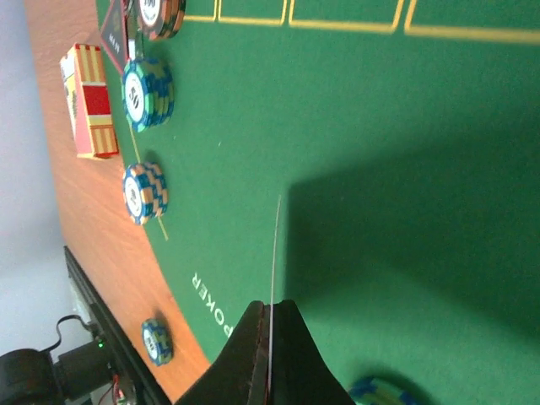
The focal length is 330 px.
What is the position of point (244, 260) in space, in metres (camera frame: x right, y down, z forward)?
(-0.013, 0.030, 0.169)

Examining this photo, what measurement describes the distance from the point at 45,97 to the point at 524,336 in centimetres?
61.1

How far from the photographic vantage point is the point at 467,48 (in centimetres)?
7.8

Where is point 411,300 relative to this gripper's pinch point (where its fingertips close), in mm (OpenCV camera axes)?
(43, -3, 7)

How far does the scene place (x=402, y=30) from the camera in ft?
0.292

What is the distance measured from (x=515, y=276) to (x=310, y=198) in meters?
0.067

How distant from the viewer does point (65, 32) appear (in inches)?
13.67

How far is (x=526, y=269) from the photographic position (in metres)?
0.078

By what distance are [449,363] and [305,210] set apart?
0.068 m

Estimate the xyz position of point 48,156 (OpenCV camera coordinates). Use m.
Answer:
(-0.409, -0.084, 0.603)

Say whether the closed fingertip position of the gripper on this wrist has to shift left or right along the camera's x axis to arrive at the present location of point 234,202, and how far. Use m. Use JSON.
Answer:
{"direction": "left", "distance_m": 0.019}

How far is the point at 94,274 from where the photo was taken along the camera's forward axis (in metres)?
0.473

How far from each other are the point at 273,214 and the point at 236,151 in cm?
3.6

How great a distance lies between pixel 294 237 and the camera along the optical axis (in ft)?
0.452

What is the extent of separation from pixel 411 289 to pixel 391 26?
78 mm

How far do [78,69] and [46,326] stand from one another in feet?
2.137

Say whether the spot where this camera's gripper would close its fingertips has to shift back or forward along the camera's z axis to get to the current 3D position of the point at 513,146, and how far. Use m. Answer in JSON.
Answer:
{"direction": "back", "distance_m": 0.020}

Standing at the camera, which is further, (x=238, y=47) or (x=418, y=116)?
(x=238, y=47)

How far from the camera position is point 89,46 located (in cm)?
26.8

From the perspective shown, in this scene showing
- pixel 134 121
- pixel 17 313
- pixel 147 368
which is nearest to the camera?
pixel 134 121

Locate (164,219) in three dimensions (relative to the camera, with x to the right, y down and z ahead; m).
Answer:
(-0.076, 0.013, 0.237)

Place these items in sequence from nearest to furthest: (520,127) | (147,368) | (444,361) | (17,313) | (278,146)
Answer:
(520,127) < (444,361) < (278,146) < (147,368) < (17,313)

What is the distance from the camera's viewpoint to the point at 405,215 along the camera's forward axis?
99 mm

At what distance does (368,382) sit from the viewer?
0.120m

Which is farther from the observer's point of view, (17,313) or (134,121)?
(17,313)

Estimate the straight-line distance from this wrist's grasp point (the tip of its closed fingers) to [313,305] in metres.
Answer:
0.046

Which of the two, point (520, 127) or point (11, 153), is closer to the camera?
point (520, 127)
